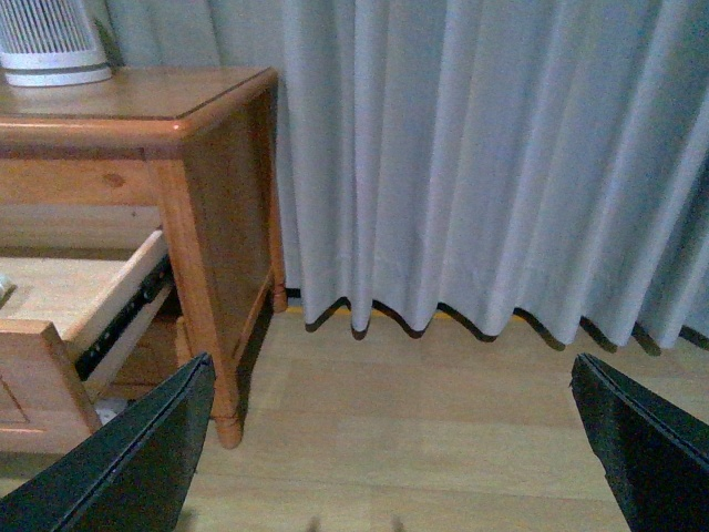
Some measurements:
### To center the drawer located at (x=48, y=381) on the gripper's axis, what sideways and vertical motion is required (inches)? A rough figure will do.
Move the gripper 9 in left and 6 in down.

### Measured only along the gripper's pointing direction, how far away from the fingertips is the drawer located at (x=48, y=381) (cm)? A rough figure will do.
Around 16 cm forward.

